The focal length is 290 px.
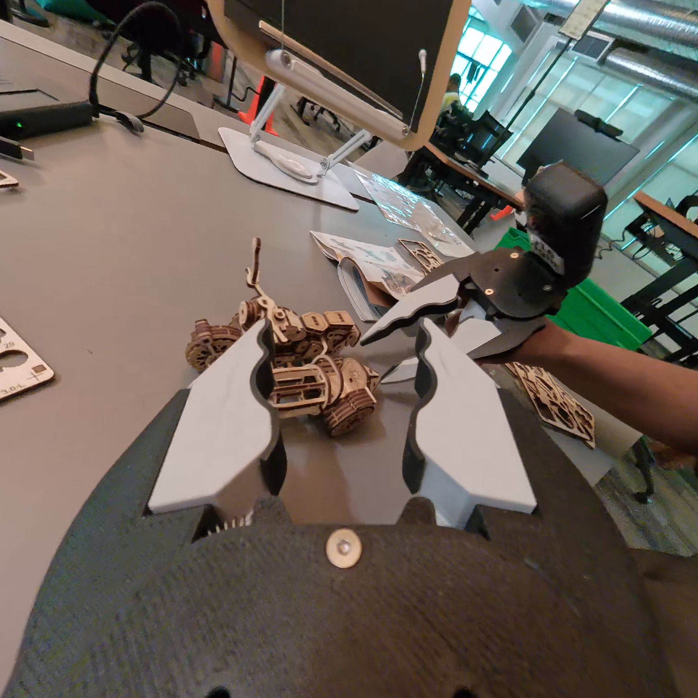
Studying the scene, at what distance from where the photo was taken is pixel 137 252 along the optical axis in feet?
0.78

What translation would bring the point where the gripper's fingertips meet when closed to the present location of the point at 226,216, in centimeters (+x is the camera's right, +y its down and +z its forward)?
(-13.8, -13.5, 17.7)

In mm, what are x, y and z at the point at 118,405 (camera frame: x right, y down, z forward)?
(-128, 31, 162)

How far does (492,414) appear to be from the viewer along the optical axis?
3.21 inches

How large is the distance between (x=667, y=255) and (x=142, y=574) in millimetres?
2373

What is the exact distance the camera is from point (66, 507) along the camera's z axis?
12.8 centimetres

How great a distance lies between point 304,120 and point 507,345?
15.435 feet

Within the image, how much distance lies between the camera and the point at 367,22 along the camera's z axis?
353mm

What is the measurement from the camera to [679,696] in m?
0.17

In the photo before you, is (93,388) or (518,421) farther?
(93,388)

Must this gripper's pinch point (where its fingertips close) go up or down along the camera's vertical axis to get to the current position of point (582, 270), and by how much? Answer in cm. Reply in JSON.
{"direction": "up", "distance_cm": 4.5}

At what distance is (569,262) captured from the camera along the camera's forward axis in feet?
0.67

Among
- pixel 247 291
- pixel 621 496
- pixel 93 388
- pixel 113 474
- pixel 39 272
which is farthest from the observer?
pixel 621 496

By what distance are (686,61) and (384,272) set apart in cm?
755.4

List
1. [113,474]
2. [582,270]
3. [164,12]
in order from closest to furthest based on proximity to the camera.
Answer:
1. [113,474]
2. [582,270]
3. [164,12]

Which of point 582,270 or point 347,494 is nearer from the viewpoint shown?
point 347,494

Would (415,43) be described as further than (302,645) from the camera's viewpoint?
Yes

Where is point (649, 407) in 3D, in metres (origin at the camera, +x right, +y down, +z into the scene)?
(0.305, 0.060, 0.297)

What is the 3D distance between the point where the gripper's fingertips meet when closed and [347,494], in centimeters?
11.6

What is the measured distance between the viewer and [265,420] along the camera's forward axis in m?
0.08

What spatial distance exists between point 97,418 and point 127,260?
0.14m

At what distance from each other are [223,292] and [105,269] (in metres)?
0.08

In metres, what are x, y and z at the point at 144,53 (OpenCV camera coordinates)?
(-1.120, -1.616, 1.604)

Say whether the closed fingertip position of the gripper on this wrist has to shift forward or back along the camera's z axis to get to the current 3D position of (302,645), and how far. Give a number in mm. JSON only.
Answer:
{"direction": "back", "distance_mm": 112}

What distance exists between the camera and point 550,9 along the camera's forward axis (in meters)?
4.62

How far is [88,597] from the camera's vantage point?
0.05 meters

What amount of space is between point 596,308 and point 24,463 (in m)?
0.66
